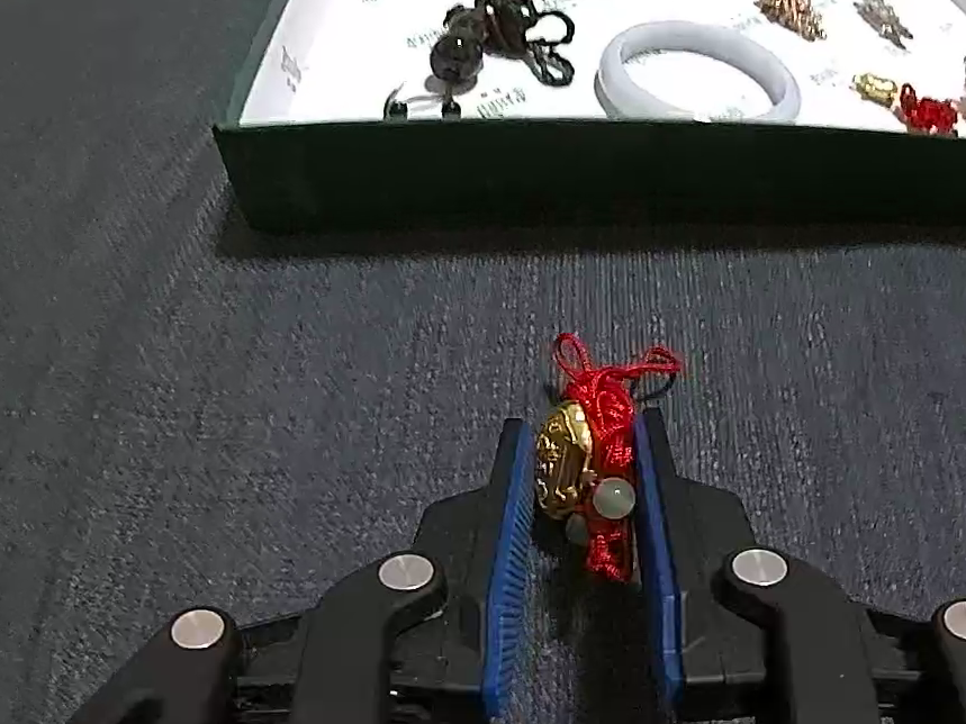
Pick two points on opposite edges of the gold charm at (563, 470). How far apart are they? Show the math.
Actual span ≈ 2.1 cm
Endpoints: (563, 401), (563, 517)
Span in the image = 517 − 401 = 116 px
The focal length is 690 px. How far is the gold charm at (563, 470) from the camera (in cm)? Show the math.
Depth = focal length × actual span ÷ span in the image = 690 × 2.1 ÷ 116 = 12.5 cm
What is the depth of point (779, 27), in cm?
27.0
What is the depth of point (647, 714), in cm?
10.5
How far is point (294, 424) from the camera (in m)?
0.135
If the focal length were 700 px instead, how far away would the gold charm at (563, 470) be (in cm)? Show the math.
Depth = focal length × actual span ÷ span in the image = 700 × 2.1 ÷ 116 = 12.7 cm
